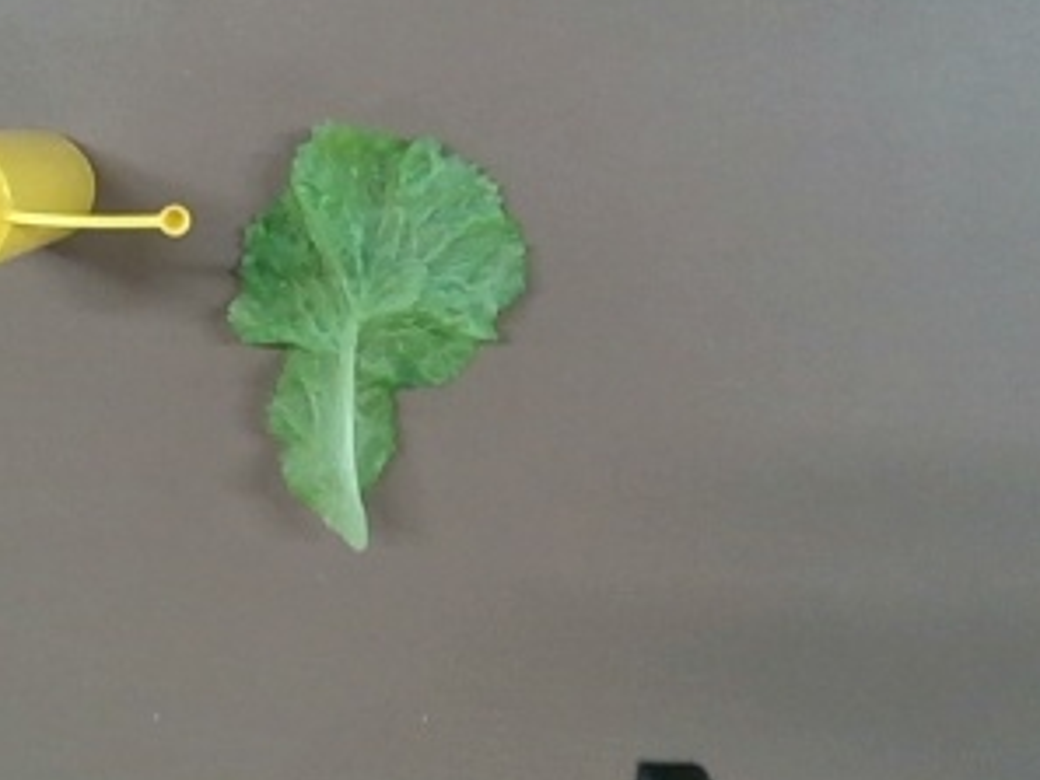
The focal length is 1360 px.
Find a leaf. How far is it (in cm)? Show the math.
Pixel: (379, 267)
Edge pixels: (274, 436), (454, 157)
Size in the image = √((454 − 274)² + (436 − 157)²) = 332 px
Physical size ≈ 14.1 cm
Depth = focal length × physical size / size in the image = 1360 × 14.1 / 332 = 57.8 cm
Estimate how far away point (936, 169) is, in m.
0.57
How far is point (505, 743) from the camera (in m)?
0.61
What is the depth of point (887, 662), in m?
0.60
